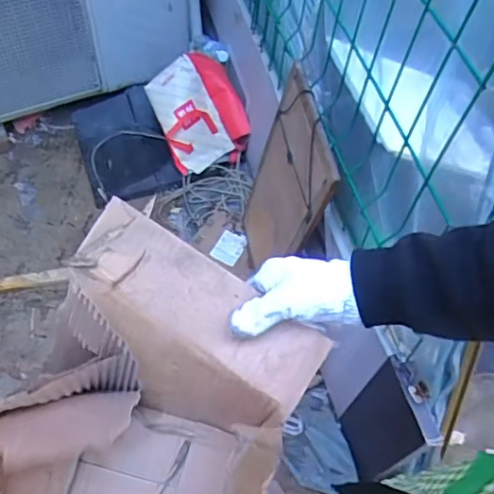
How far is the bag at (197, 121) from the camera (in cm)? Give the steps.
Opposite edges: (189, 51), (234, 160)
True size ≈ 37.9 cm
Size in the image = √((234 − 189)² + (160 − 51)²) = 118 px
Focal length ≈ 550 px
Distance from the camera = focal length × true size / size in the image = 550 × 37.9 / 118 = 176.7 cm
